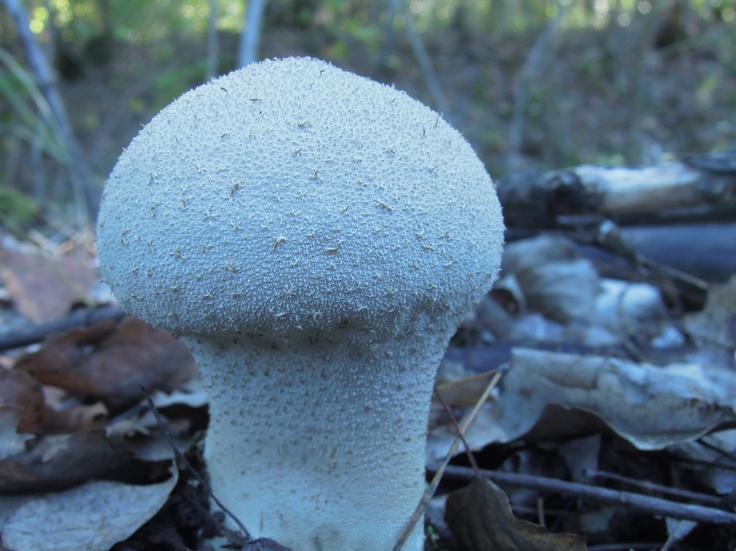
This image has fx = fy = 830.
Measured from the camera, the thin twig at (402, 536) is 152mm away.
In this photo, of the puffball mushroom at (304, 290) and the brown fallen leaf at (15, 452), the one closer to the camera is the puffball mushroom.
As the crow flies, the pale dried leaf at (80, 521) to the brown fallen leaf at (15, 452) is 19mm.
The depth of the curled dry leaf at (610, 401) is 177mm.
